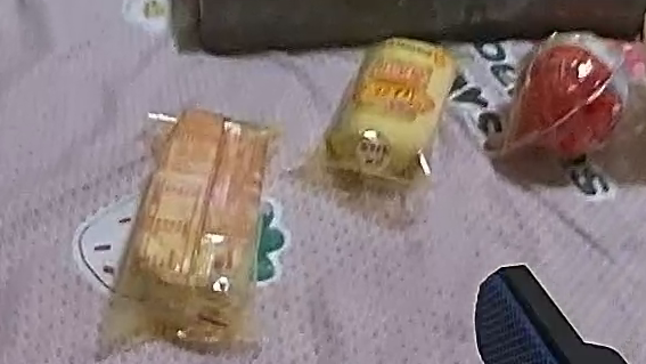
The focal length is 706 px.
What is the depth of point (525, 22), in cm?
35.0
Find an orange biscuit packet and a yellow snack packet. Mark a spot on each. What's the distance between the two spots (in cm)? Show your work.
Orange biscuit packet: at (195, 228), depth ≈ 23.6 cm
Yellow snack packet: at (389, 106), depth ≈ 28.2 cm
Offset across the image ≈ 8.7 cm
Depth offset = 28.2 − 23.6 = 4.6 cm
Distance = √(offset across the image² + depth offset²) = √(8.7² + 4.6²) = 9.8 cm
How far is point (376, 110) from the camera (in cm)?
28.0
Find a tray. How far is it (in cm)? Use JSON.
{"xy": [442, 24], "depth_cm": 34.9}
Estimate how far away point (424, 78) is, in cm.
29.8
